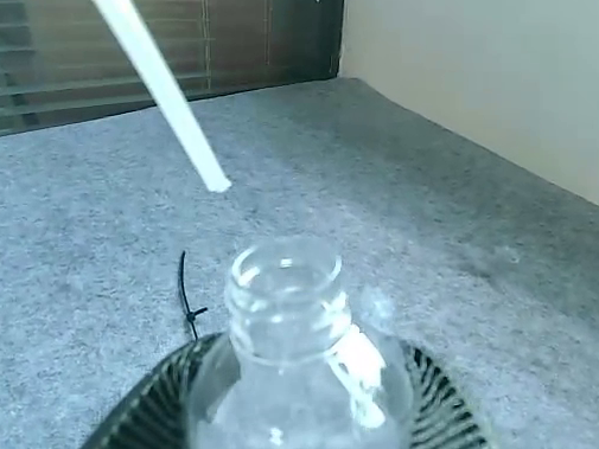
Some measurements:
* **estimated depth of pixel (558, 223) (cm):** 46.5
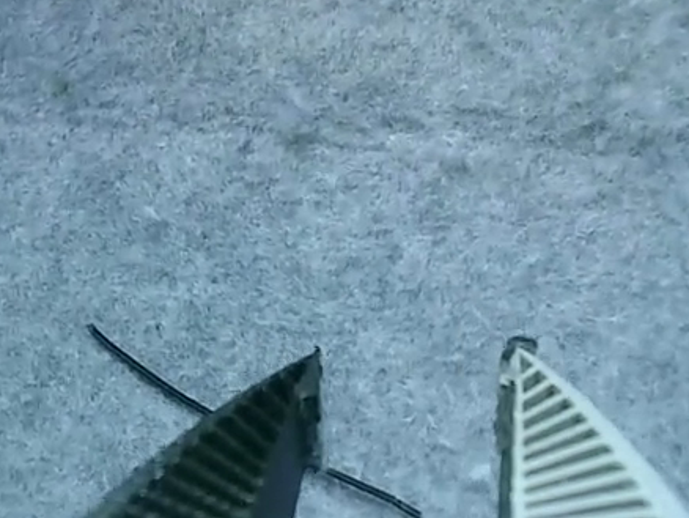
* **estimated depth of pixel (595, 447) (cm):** 10.1
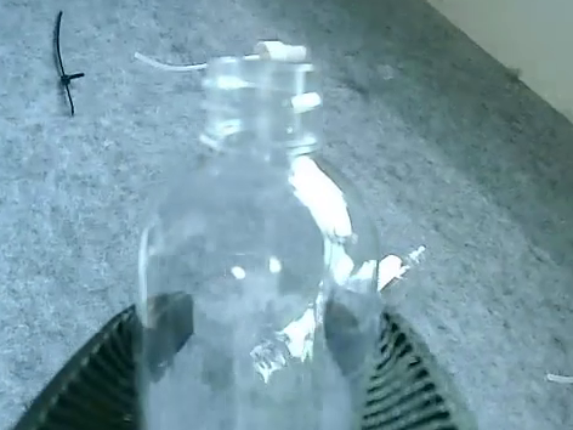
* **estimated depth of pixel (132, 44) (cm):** 37.9
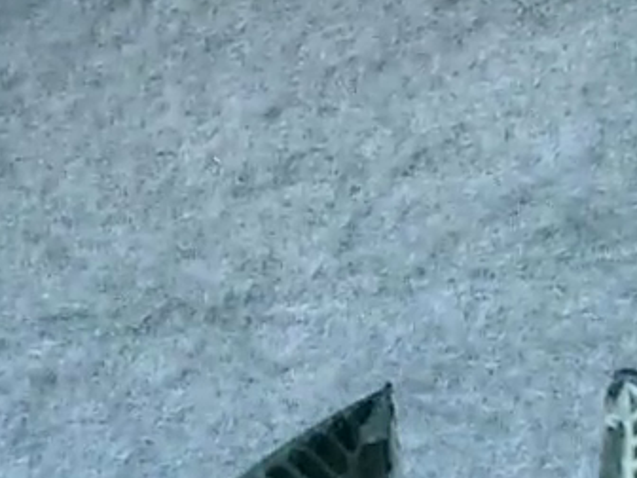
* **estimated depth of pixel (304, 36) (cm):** 23.6
